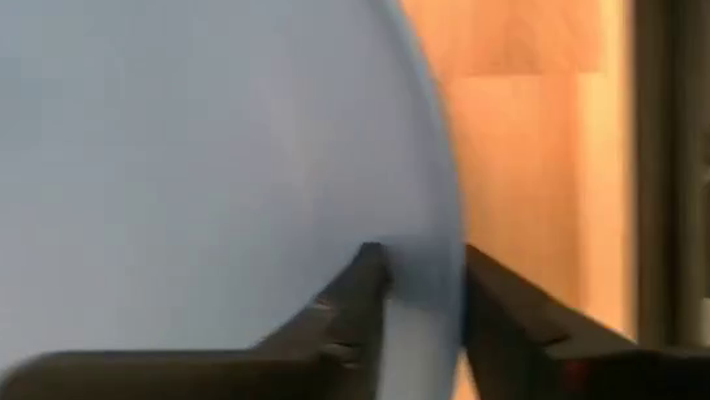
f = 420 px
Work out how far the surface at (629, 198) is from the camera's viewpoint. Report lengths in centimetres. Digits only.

8.9

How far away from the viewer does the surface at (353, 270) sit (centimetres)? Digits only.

8.8

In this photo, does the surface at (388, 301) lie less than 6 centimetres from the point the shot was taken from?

No.

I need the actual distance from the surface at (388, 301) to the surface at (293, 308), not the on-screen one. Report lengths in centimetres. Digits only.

2.5

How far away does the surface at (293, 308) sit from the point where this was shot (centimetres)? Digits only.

10.8

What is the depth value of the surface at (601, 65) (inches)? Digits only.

3.4

